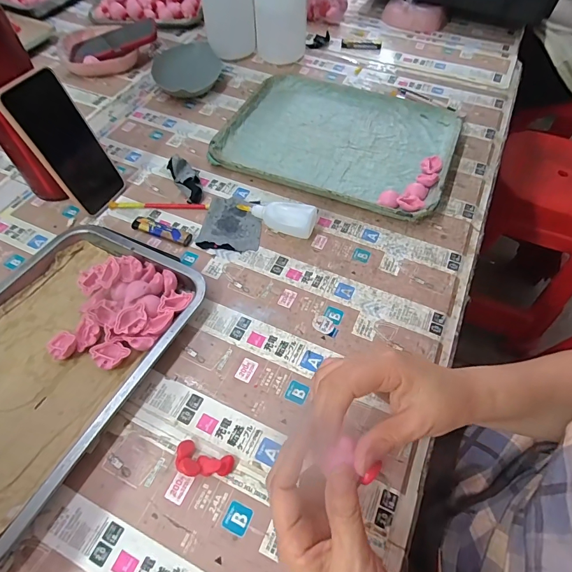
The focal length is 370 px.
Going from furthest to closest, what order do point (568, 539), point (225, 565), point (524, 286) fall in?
point (524, 286) > point (225, 565) > point (568, 539)

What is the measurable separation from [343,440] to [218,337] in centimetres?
20.4

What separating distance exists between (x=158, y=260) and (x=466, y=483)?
415 mm

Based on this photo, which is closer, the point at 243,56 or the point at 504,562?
the point at 504,562

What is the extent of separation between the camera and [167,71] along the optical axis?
25.70 inches

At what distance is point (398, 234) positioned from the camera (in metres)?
0.48

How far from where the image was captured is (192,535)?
0.973 ft

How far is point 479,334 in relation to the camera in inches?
43.93

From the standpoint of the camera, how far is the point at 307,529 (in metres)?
0.23

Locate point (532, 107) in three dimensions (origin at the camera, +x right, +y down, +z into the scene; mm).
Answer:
(751, -545, 1135)

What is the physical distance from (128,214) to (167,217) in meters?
0.05

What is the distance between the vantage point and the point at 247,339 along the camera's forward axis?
1.301 ft

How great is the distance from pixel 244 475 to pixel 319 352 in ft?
0.45

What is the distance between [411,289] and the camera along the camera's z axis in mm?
434

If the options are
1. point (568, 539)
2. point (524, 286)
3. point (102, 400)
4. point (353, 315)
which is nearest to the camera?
point (568, 539)

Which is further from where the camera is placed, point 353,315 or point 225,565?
point 353,315

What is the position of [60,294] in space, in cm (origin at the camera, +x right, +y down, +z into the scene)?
(-25.7, 1.0, 42.4)

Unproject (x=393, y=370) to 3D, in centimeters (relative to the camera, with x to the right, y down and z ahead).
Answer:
(6.9, 5.4, 24.0)

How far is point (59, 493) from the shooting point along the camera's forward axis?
313 mm

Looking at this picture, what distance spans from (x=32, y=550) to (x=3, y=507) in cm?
4.3

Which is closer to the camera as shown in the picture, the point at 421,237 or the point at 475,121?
the point at 421,237

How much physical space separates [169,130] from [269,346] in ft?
1.40

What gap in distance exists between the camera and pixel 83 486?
31.7cm
